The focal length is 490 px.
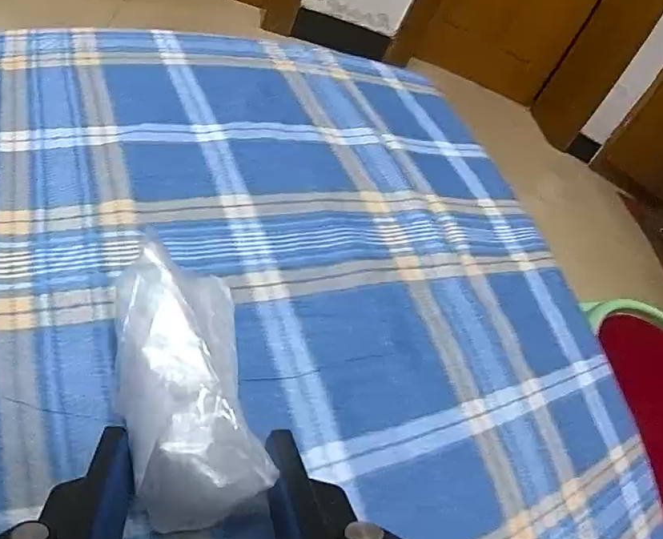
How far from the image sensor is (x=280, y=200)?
0.204 metres

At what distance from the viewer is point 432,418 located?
169 mm

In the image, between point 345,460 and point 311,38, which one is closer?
point 345,460

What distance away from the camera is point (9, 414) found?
10.9cm

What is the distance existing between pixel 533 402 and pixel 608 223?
2.034 metres

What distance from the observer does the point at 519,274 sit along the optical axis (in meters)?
0.247

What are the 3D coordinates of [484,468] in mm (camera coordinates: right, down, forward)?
(59, 69, 165)

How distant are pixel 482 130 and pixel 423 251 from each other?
67.72 inches

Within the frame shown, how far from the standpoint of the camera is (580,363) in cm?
22.8

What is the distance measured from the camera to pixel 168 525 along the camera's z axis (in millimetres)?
106

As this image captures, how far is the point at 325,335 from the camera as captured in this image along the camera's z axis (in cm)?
17.1

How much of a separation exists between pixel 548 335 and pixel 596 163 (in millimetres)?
2358

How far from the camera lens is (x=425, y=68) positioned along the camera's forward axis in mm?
1929

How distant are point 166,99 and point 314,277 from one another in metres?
0.116

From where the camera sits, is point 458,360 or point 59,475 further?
point 458,360

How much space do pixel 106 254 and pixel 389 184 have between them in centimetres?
14.2

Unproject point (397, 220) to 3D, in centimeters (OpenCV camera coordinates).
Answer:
(3.1, -2.2, 22.6)

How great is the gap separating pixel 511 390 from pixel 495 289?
5.3 centimetres

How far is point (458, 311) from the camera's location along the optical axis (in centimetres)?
20.8

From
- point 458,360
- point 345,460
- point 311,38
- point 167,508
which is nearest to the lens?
point 167,508

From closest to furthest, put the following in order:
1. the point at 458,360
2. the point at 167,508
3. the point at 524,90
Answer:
the point at 167,508 < the point at 458,360 < the point at 524,90

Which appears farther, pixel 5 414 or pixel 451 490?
pixel 451 490

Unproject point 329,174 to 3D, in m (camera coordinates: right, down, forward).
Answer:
(0.000, -0.044, 0.228)
